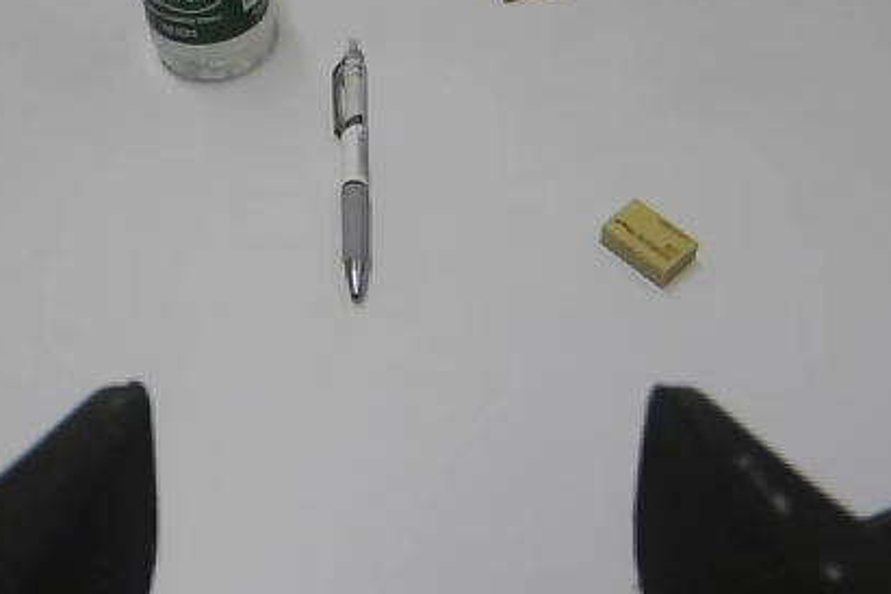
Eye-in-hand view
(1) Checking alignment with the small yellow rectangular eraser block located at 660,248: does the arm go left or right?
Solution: Right.
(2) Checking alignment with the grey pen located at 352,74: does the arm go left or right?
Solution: Left.
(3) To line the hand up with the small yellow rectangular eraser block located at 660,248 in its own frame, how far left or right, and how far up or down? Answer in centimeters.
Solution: Right: 11.0 centimeters and down: 10.5 centimeters.
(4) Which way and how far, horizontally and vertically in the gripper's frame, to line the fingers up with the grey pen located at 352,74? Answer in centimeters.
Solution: Left: 1.3 centimeters and down: 6.1 centimeters.
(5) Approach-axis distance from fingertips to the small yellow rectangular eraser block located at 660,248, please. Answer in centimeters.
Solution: 28.2 centimeters.
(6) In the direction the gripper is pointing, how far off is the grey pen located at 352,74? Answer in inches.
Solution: 14.8 inches.
